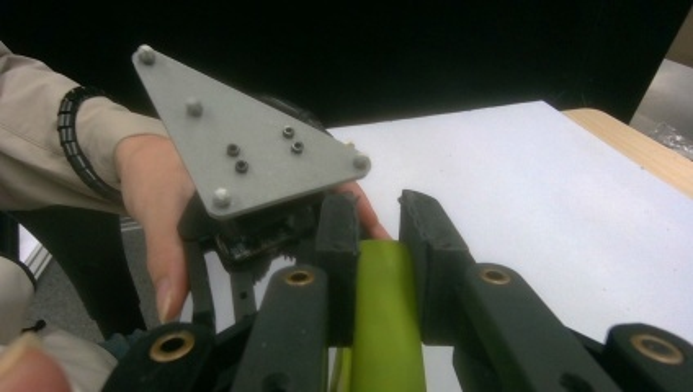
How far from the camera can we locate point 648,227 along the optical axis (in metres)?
0.333

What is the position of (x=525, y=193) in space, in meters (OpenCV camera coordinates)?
(0.194, -0.003, 0.384)

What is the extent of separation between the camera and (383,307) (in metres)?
0.083

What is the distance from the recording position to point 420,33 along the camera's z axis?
91.8 centimetres

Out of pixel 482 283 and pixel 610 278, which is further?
pixel 610 278

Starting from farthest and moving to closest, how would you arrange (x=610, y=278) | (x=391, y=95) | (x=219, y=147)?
(x=391, y=95) > (x=610, y=278) > (x=219, y=147)

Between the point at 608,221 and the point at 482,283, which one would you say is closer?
the point at 482,283

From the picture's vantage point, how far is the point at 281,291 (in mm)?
68

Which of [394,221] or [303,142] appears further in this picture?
[394,221]

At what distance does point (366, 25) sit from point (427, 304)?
88.3 centimetres

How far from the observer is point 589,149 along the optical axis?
441 mm

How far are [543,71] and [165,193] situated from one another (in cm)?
133.1

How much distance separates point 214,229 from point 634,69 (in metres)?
1.483

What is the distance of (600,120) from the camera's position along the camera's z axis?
1.748ft

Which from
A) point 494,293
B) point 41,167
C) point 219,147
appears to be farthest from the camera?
point 41,167

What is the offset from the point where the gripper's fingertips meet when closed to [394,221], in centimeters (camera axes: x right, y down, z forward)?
(4.0, 1.9, 25.0)

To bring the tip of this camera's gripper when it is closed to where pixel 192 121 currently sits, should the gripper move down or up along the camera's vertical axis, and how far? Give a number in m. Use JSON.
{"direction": "up", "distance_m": 0.033}

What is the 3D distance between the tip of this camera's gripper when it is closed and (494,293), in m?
0.050

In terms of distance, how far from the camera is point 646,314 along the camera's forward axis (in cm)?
26.5

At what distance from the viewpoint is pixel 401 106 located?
1017 millimetres

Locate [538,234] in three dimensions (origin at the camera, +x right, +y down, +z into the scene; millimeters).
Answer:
(182, 36, 336)

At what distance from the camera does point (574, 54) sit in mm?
1211

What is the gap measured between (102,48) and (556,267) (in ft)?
2.703

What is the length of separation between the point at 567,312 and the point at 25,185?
1.318ft

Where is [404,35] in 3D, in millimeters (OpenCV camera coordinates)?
(148, -410, 901)

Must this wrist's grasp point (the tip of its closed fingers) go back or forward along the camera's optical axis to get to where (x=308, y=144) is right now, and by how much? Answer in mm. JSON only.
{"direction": "forward", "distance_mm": 22}

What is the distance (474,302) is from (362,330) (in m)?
0.026
